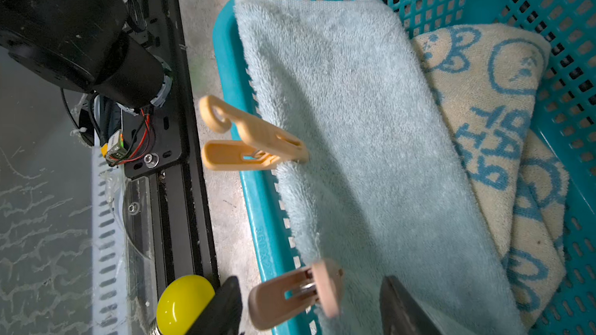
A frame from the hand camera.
Which way, closer to the camera or farther from it, must the basket at (588, 115) be carried to arrive at the orange clothespin at (249, 142)?

closer

Is the orange clothespin at (249, 142) supposed to come closer to the camera or go farther from the camera to get to the blue towel at (349, 134)?

farther

Are the robot's fingers to the right of the basket at (588, 115)?

no

Does the orange clothespin at (249, 142) have to be shifted right or left in the frame to come in line with the gripper?

right

To widen the gripper's gap from the blue towel at (349, 134), is a move to the left or to the right needed?

left

